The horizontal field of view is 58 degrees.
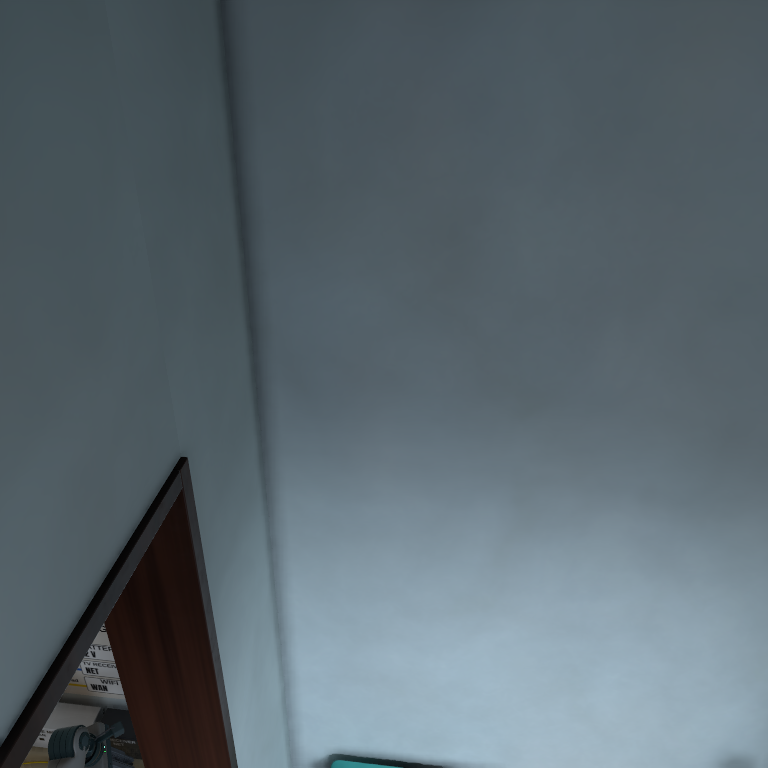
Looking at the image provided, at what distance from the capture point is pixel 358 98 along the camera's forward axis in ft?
3.323

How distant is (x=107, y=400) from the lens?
72.5 cm

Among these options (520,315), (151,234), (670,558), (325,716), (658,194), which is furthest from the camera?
(325,716)

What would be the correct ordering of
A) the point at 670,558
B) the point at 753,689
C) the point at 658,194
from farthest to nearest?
the point at 753,689
the point at 670,558
the point at 658,194

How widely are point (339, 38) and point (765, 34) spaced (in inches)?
22.67

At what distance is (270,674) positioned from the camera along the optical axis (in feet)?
5.147

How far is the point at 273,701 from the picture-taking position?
5.313 feet

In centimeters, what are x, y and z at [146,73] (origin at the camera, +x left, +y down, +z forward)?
(26.4, -34.5, 76.2)

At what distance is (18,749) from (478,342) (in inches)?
33.83

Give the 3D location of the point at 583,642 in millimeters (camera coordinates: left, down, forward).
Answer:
(-446, 577, 1532)

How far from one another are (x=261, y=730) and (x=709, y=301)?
50.04 inches

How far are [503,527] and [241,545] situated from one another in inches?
20.52

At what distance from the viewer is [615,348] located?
116.7 centimetres

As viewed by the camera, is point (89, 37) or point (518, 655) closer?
point (89, 37)

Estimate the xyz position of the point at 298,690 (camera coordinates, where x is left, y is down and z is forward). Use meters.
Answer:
(0.216, 0.775, 1.735)

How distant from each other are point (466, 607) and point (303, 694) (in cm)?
53.4

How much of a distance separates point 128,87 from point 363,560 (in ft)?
3.454

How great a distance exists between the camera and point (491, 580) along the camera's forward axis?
1.469m

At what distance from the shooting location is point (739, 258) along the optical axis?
106.7 cm

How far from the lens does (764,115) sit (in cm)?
96.3

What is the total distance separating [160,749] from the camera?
1.255 meters

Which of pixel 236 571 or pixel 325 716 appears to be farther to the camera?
pixel 325 716

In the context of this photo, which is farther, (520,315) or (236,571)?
(236,571)
